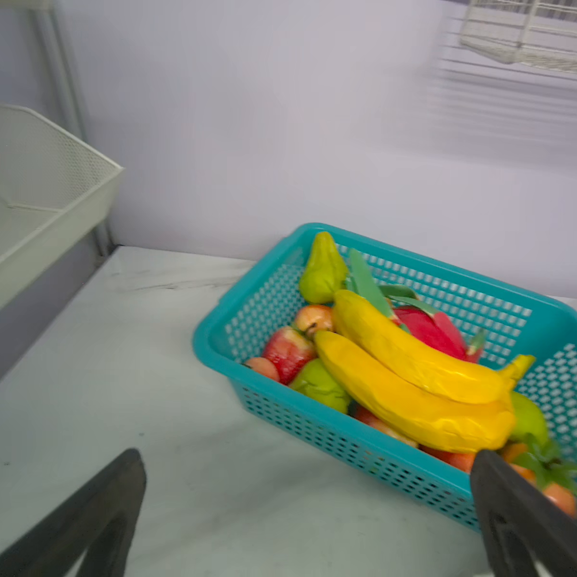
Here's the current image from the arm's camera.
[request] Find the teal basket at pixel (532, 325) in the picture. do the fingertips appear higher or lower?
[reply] lower
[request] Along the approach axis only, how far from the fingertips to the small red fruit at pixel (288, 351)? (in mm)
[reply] 219 mm
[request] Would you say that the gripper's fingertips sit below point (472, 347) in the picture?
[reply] yes
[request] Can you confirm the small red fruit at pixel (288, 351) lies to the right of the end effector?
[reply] no
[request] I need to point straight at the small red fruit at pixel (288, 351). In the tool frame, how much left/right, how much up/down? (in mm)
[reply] 20 mm left / 128 mm down
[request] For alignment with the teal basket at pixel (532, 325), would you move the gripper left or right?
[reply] right
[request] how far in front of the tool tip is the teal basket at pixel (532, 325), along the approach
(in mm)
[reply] 261 mm
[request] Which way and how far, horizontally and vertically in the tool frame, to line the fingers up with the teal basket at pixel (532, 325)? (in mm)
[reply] 269 mm right / 127 mm down
